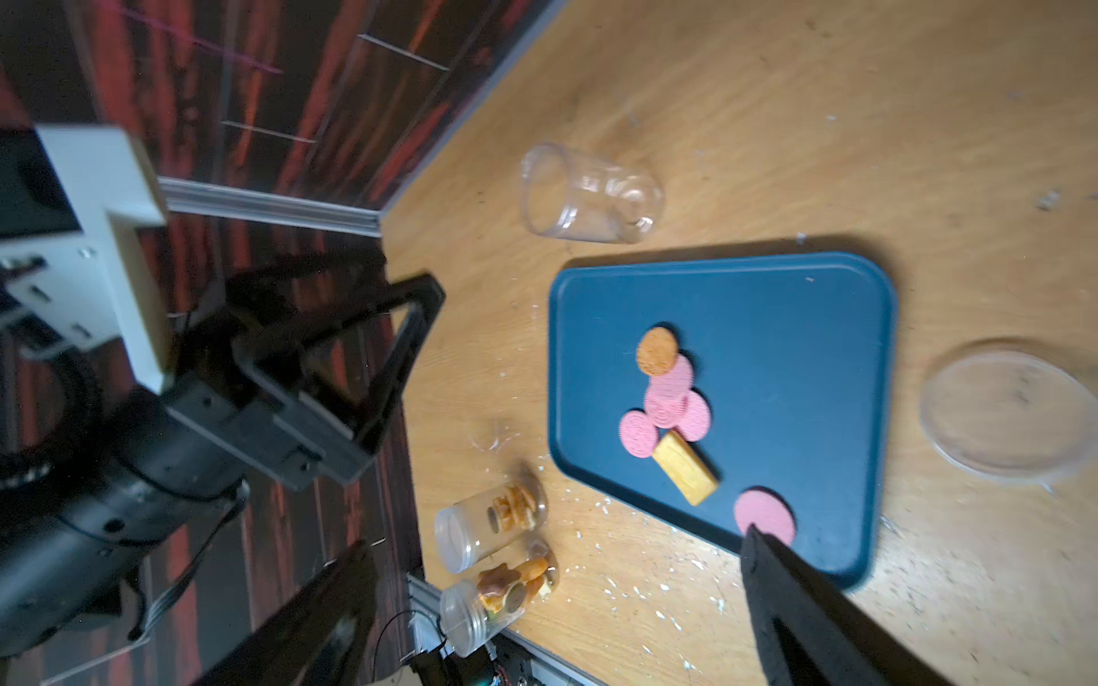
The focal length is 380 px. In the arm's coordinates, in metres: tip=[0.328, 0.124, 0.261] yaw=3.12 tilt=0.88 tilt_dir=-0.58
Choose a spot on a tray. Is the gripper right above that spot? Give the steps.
Tray: at (831, 308)
Spot straight below the gripper: (814, 407)
Gap right in the picture ≈ 0.010 m
Gap up in the picture ≈ 0.064 m
Picture right, in the arm's axes = (cos(yaw), sin(yaw)) = (cos(3.12), sin(3.12)) = (-1.000, 0.022)
Picture up, in the arm's axes = (-sin(yaw), cos(yaw)) = (-0.022, -1.000)
Move = gap right · picture right + gap up · picture up = 0.010 · (-1.000, 0.022) + 0.064 · (-0.022, -1.000) = (-0.011, -0.064) m
Goal = tip + move = (0.328, 0.124) + (-0.011, -0.064) = (0.317, 0.060) m
Length of the move = √((-0.011)² + (-0.064)²) = 0.065 m
Lined up (within 0.02 m)? 0.065 ≥ 0.02, so no
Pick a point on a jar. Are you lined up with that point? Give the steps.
Jar: at (588, 195)
Spot straight below the gripper: (814, 407)
Gap right in the picture ≈ -0.127 m
Gap up in the picture ≈ 0.144 m
Picture right, in the arm's axes = (cos(yaw), sin(yaw)) = (cos(3.12), sin(3.12)) = (-1.000, 0.022)
Picture up, in the arm's axes = (-sin(yaw), cos(yaw)) = (-0.022, -1.000)
Move = gap right · picture right + gap up · picture up = -0.127 · (-1.000, 0.022) + 0.144 · (-0.022, -1.000) = (0.124, -0.147) m
Goal = tip + move = (0.328, 0.124) + (0.124, -0.147) = (0.452, -0.023) m
Length of the move = √(0.124² + (-0.147)²) = 0.192 m
Lined up (within 0.02 m)? 0.192 ≥ 0.02, so no
